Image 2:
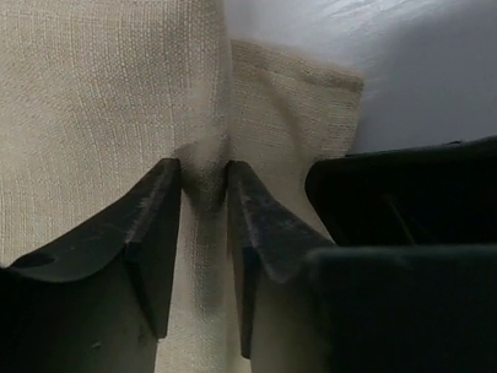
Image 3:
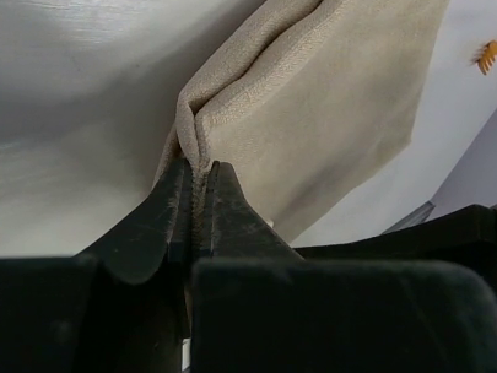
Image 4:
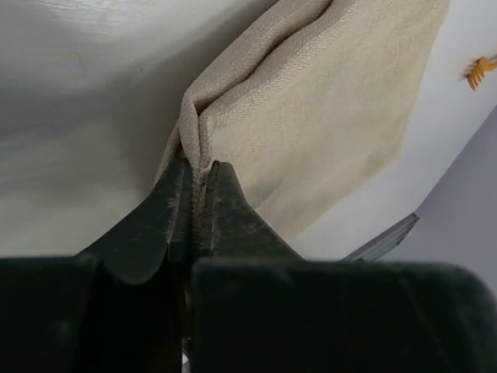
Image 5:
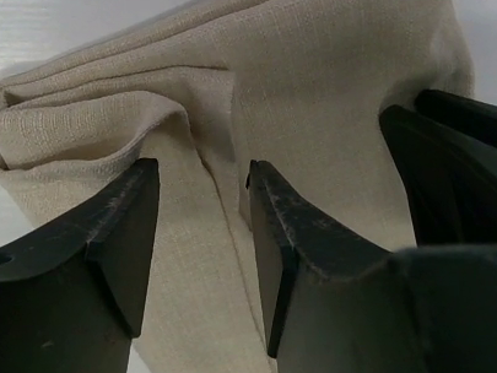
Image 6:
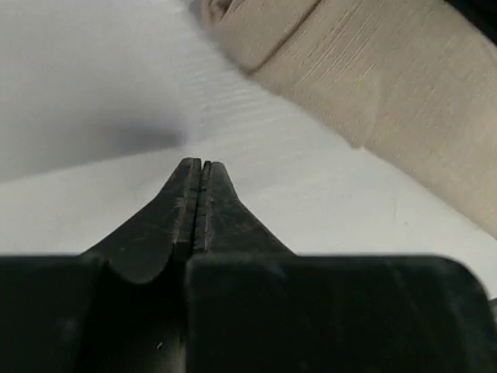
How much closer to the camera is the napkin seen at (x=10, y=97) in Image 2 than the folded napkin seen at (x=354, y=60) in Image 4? 75 millimeters.
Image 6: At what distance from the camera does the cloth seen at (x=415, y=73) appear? 173 millimeters.
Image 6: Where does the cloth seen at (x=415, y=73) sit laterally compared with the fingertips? Right by 76 millimeters.
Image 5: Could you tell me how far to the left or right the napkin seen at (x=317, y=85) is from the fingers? Right by 40 millimeters.
